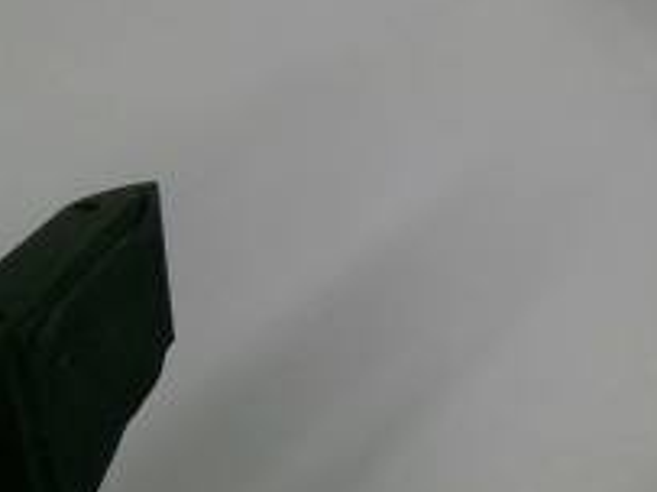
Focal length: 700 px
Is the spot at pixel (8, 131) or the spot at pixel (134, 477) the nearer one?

spot at pixel (134, 477)

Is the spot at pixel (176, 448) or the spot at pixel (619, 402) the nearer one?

spot at pixel (176, 448)

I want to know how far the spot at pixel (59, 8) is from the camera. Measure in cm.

21.6

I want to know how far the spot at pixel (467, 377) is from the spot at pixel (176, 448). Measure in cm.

7.9

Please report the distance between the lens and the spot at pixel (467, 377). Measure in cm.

19.4

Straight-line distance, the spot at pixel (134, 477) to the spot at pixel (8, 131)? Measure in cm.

9.8

